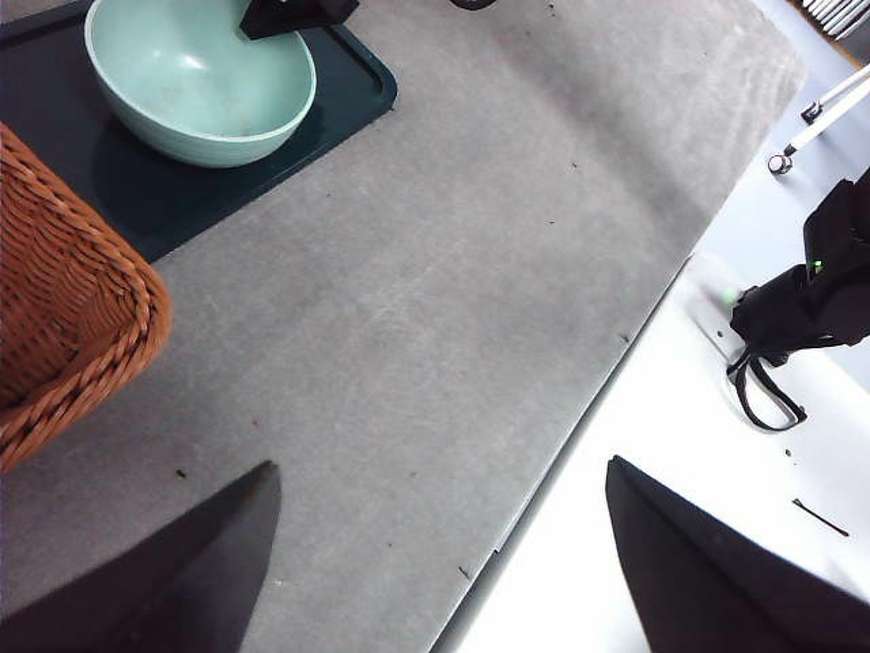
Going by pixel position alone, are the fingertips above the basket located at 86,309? No.
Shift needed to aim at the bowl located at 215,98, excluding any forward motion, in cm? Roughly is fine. Shift 15 centimeters to the left and 7 centimeters up.
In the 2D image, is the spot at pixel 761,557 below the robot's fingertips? Yes.
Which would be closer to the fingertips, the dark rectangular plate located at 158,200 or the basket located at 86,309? My pick is the basket.
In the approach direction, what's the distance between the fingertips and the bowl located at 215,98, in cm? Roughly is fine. Around 32 centimeters forward.
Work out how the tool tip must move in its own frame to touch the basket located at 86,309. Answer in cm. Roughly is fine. Measured from the fingertips in the end effector's frame, the basket located at 86,309 lies 17 centimeters to the left, 2 centimeters down and 17 centimeters forward.
